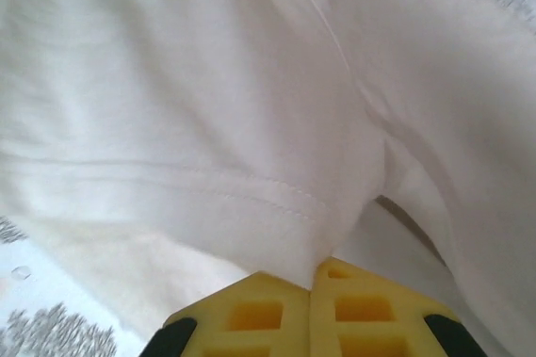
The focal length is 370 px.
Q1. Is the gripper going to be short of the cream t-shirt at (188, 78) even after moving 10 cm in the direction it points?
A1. no

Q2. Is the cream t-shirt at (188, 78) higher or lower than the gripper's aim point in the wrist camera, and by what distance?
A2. 2.7 cm up

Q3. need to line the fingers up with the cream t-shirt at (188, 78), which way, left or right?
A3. left

